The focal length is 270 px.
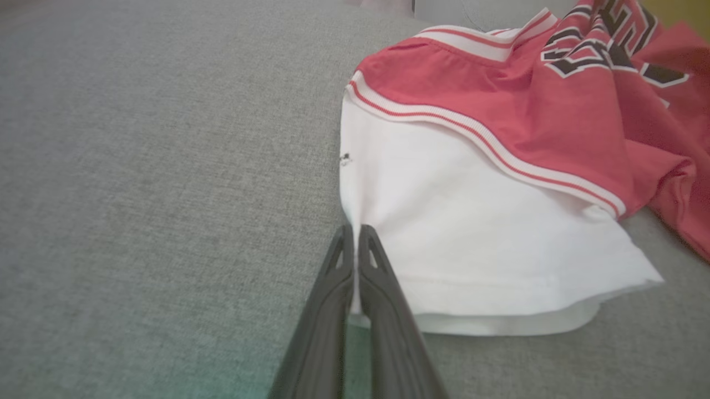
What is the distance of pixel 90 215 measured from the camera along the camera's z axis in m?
0.104

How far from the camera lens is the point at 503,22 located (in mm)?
451

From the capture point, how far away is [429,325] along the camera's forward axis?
3.93 inches

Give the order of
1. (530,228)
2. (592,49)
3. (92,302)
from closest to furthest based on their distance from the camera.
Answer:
(92,302) < (530,228) < (592,49)

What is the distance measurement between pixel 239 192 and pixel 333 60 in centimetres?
12.7

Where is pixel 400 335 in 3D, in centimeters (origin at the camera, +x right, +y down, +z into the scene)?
(1.0, 2.8, 6.1)

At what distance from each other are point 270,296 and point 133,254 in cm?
5.4

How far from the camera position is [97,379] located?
0.264 feet

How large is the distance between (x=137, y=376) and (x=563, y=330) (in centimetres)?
15.5

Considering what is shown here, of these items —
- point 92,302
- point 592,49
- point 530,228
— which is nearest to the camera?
point 92,302

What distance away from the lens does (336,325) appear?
2.51 inches

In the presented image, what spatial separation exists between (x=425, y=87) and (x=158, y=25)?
20.5cm

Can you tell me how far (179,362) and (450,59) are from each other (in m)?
0.209

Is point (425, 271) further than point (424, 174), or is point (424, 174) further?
point (424, 174)

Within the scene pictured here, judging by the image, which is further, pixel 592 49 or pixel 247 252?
pixel 592 49

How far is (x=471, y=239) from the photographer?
4.61 inches

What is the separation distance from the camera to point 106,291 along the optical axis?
92mm

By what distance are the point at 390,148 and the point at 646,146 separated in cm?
14.5

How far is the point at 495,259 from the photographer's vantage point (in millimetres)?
113

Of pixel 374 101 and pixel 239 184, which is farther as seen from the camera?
pixel 374 101

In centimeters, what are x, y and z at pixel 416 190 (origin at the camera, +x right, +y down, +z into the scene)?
(2.9, -0.9, 12.4)

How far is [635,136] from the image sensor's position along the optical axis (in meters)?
0.157

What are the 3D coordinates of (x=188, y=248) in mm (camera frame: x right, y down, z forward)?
(-64, 14, 103)
